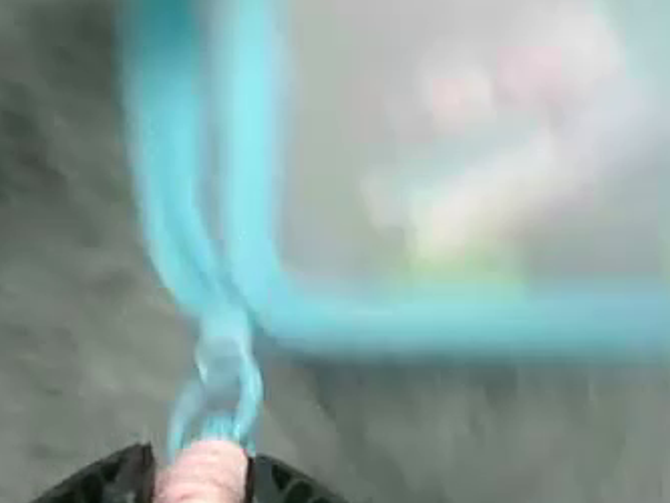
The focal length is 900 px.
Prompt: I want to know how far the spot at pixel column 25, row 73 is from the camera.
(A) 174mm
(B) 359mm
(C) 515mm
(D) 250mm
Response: D

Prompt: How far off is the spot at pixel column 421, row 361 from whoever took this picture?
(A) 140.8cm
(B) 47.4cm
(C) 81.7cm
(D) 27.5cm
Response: D

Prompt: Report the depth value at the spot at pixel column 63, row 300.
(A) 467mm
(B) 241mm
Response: B

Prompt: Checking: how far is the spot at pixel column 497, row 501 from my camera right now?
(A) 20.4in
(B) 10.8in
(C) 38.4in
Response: B

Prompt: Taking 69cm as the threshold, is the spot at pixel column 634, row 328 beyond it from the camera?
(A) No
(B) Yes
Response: A

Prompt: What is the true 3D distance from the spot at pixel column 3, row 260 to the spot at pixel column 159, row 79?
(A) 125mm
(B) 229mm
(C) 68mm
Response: C

